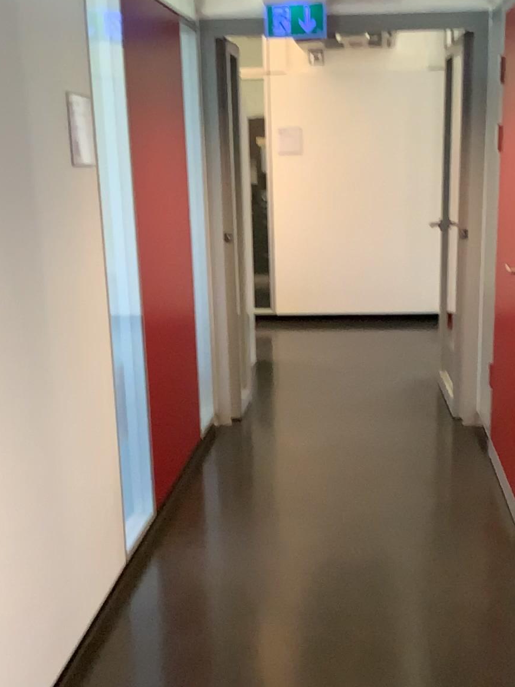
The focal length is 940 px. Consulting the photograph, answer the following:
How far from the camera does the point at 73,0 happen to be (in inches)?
116

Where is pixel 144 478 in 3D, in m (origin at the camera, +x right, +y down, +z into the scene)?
(-0.47, 0.57, 3.94)

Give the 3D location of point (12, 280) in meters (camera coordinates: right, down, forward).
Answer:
(-0.63, -0.16, 2.46)

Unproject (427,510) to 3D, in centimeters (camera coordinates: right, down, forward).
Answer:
(73, 71, 399)

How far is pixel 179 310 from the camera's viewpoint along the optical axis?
4659mm

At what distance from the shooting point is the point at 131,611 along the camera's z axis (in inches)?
126

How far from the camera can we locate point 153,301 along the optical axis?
4.07 metres

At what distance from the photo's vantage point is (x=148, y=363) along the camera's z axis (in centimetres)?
397

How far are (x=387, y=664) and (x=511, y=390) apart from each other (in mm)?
1406

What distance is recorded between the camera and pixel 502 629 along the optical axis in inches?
116

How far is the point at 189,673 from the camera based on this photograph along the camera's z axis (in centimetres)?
279

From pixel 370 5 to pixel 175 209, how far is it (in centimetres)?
153

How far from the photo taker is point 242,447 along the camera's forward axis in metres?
4.90

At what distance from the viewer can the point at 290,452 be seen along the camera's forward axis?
481 centimetres
